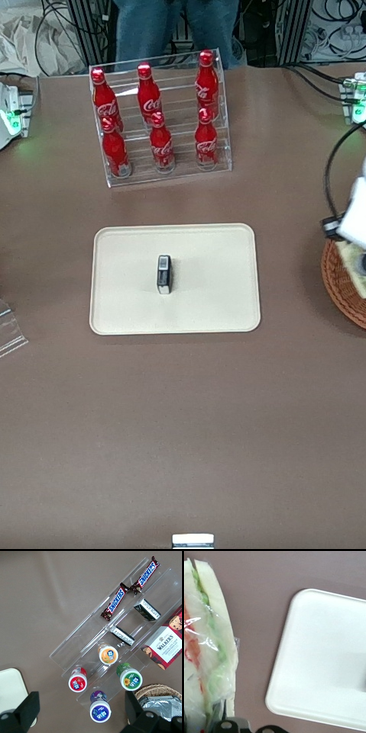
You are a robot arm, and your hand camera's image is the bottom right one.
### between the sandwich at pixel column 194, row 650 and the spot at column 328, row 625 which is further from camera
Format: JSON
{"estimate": "spot at column 328, row 625"}

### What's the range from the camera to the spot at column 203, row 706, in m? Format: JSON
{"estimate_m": 0.130}

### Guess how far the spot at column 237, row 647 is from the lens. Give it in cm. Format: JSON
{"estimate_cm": 49.8}

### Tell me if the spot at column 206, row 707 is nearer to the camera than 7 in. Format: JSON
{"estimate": true}

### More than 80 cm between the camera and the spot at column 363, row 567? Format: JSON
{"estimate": false}

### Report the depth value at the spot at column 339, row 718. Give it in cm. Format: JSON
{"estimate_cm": 57.9}

